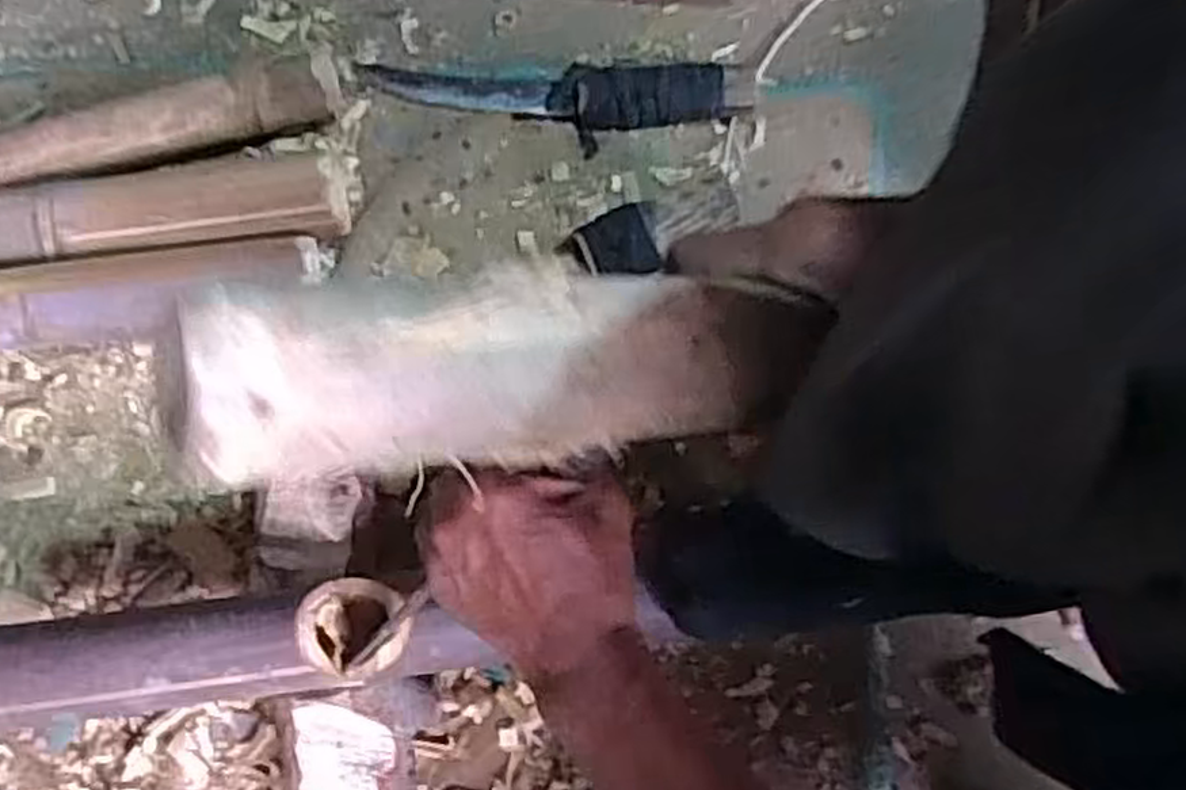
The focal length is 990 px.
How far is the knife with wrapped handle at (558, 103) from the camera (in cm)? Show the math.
Opposite edges: (365, 87), (755, 84)
Actual size ~ 28.5 cm
Apparent size = sqrt((755 - 365)**2 + (87 - 84)**2) = 390 px
Distance = focal length * actual size / apparent size = 990 * 28.5 / 390 = 72.3 cm
